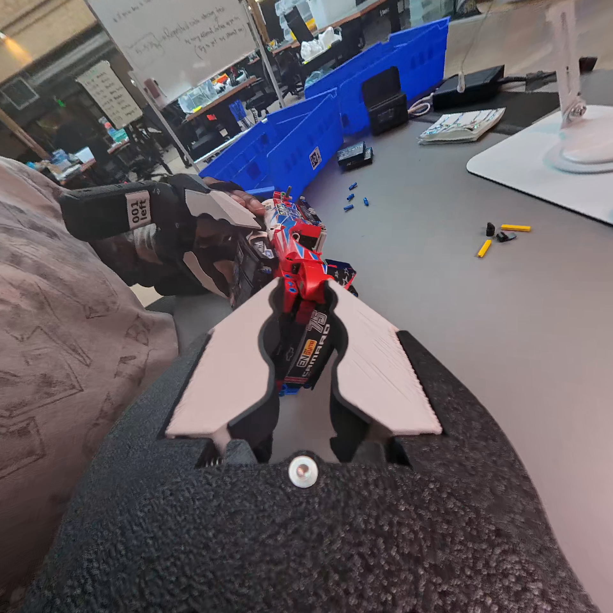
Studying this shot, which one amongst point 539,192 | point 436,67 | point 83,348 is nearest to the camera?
point 83,348

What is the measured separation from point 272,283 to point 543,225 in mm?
290

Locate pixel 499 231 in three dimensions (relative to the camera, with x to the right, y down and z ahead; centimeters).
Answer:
(20.4, -7.9, 27.2)

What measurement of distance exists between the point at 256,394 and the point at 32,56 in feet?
25.428

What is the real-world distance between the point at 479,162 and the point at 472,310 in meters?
0.254

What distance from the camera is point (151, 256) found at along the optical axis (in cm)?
42.3

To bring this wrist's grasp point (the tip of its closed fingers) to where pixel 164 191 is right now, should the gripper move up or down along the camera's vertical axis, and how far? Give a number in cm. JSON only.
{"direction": "up", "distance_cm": 10.7}

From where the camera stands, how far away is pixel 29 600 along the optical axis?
0.040 metres

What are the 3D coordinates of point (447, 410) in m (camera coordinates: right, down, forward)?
(0.037, 0.027, 0.068)

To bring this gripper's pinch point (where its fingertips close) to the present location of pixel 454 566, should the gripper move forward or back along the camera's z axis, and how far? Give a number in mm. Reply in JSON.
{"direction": "back", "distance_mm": 112}

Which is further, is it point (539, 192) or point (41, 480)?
point (539, 192)

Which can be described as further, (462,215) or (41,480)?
(462,215)

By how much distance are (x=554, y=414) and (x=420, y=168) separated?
1.258 feet

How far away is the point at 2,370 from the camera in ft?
0.642

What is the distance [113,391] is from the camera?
25.5 centimetres

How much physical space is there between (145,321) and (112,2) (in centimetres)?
252.2

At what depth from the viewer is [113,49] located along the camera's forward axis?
4465 millimetres

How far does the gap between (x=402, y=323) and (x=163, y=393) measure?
220 millimetres

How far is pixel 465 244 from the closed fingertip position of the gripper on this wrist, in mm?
220

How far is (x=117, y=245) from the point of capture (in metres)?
0.413

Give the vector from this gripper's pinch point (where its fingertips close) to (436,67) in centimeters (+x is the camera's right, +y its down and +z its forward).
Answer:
(30.4, -54.3, 44.6)

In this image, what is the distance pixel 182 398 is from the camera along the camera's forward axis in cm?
7.0

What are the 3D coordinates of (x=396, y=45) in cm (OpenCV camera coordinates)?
(24.2, -70.3, 69.3)

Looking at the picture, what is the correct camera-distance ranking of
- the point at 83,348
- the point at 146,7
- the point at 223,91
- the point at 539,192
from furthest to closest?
the point at 223,91 > the point at 146,7 > the point at 539,192 > the point at 83,348

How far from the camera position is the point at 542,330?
0.197 m

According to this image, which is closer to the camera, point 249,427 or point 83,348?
point 249,427

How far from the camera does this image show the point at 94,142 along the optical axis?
12.149 feet
